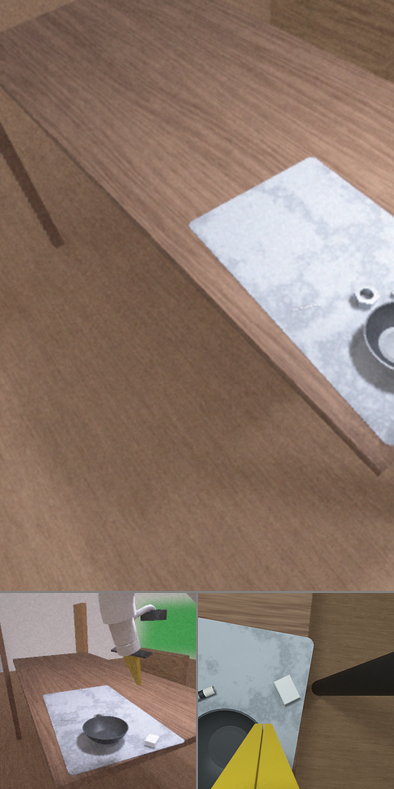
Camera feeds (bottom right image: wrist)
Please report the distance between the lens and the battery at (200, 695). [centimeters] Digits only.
30.7
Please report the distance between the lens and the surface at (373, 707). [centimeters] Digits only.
115.2
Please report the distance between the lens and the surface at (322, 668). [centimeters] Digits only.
112.7
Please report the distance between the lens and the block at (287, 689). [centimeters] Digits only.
31.9
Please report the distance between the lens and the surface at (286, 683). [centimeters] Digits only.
32.0
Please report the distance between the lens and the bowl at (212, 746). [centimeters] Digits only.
31.6
